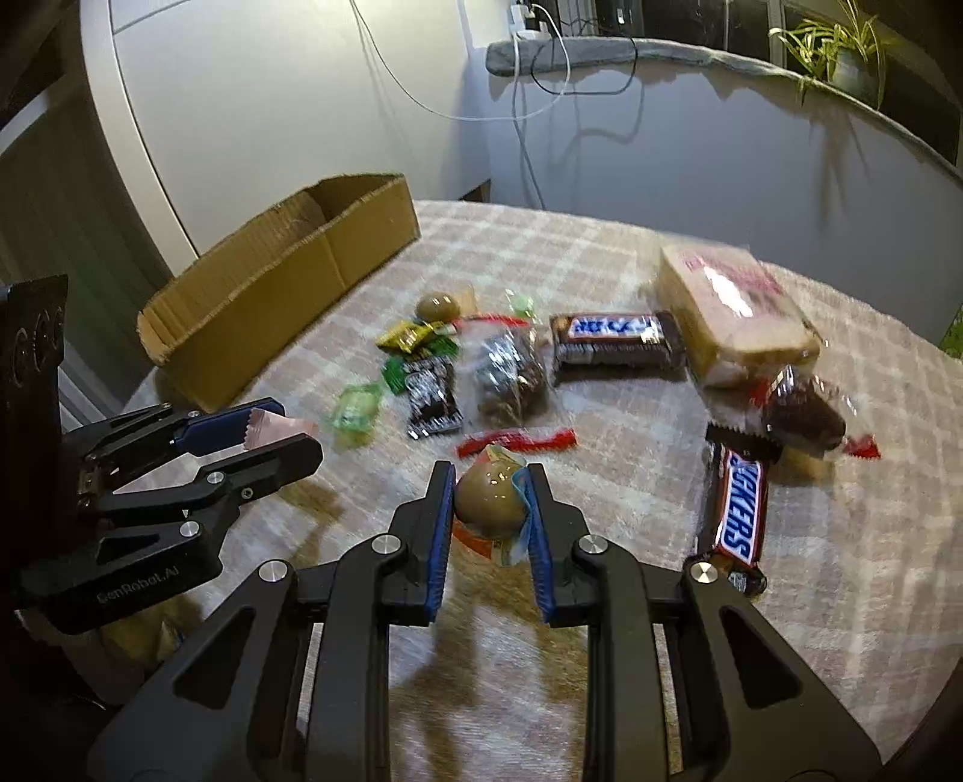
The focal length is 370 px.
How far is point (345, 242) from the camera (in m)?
0.259
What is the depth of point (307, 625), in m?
0.062
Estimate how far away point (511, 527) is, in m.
0.103
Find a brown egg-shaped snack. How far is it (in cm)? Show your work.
Position in the image: (436, 305)
Edge pixels: (416, 306), (459, 307)
Size in the image = √((459 - 416)² + (307 - 306)²) = 43 px
True size ≈ 2.8 cm
Distance from the camera = focal length × true size / size in the image = 370 × 2.8 / 43 = 24.1 cm
